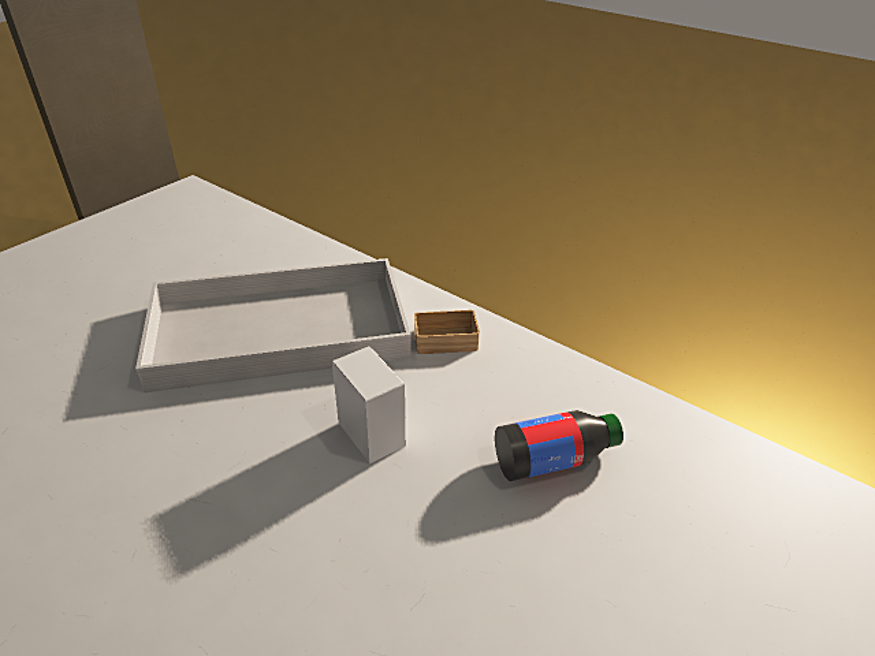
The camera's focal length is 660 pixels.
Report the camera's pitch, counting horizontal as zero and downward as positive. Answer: 39 degrees
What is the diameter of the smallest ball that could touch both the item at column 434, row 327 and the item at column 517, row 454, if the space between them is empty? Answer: 0.14 m
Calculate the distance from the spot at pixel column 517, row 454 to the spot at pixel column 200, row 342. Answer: 0.38 m
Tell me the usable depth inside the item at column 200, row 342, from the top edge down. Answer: 0.03 m
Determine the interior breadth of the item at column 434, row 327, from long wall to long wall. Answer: 0.04 m
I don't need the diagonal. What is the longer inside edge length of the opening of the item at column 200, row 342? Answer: 0.27 m
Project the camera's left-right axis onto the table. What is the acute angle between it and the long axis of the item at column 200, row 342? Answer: 13 degrees
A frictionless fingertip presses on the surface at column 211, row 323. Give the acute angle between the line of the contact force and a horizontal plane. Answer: 90 degrees
